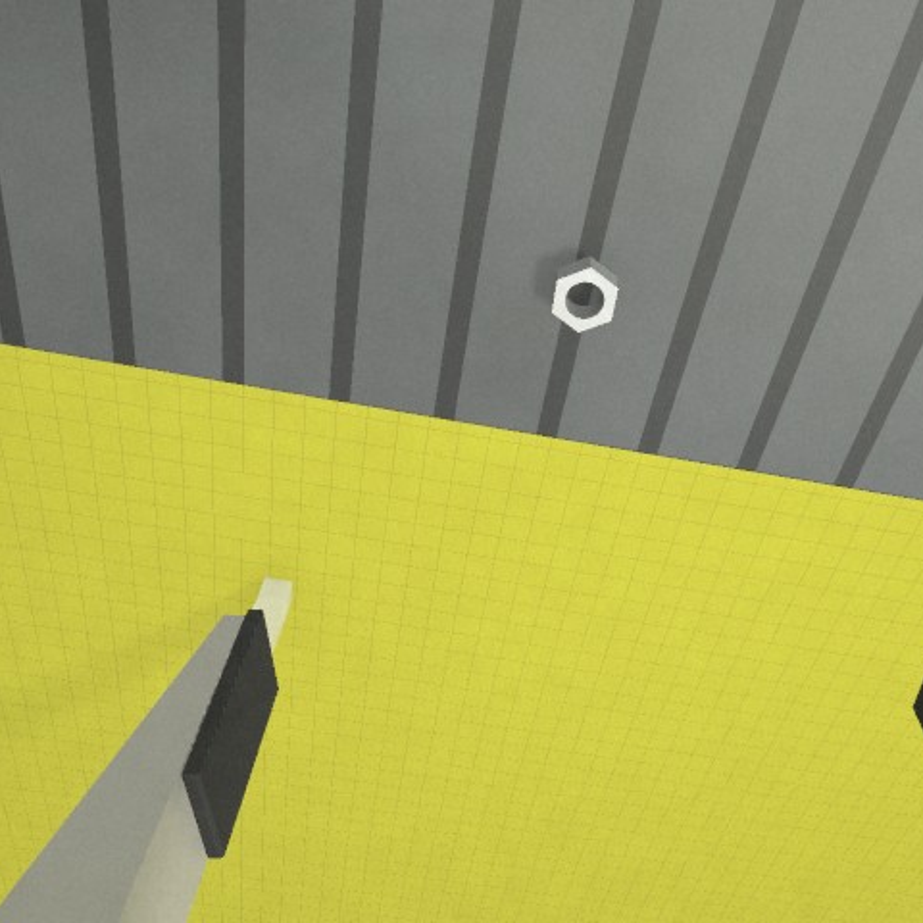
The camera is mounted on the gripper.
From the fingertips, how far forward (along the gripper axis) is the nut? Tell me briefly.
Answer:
168 mm from the fingertips.
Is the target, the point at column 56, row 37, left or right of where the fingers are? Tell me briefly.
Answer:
The answer is left.
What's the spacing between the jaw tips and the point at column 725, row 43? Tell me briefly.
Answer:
188 mm away.
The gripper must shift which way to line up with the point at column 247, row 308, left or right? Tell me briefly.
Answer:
Looks like left.
